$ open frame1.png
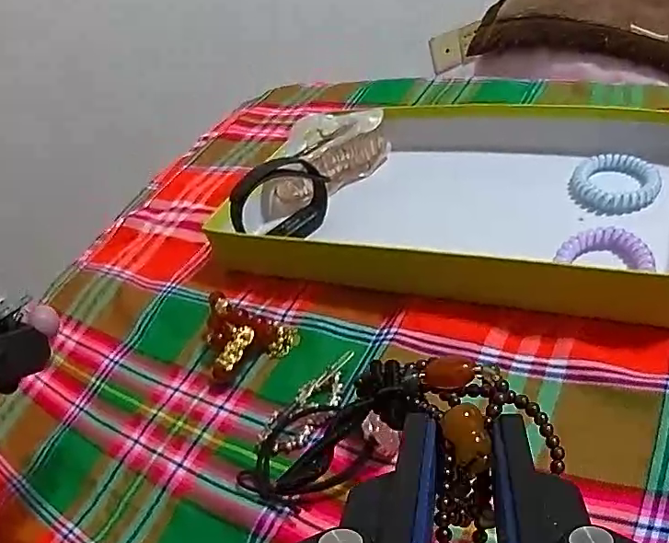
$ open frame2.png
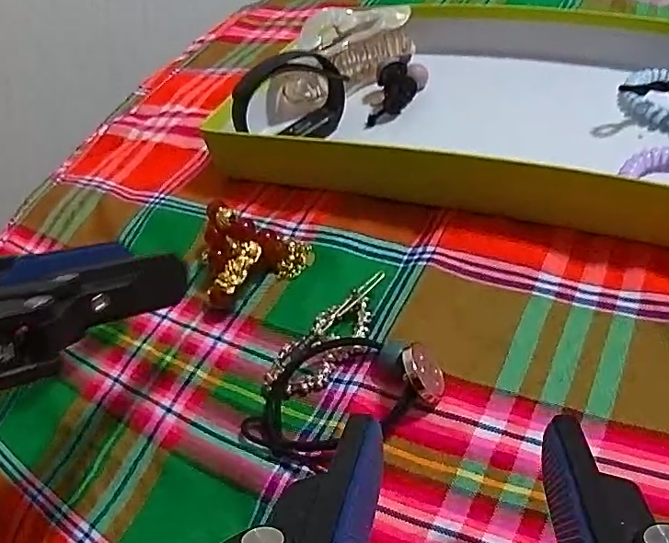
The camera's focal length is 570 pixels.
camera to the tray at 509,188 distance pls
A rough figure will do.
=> 21 centimetres.
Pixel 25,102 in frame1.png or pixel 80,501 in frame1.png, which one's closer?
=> Pixel 80,501 in frame1.png.
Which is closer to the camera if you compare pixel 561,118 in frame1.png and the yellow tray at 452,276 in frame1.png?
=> The yellow tray at 452,276 in frame1.png.
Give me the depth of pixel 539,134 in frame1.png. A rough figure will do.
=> 35 centimetres.
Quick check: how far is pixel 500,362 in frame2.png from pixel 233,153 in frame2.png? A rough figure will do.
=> 18 centimetres.
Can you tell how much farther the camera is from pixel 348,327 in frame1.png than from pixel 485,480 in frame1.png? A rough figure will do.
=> 18 centimetres.
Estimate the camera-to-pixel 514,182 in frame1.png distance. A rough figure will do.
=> 33 centimetres.
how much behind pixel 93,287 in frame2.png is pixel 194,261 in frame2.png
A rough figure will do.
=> 11 centimetres.
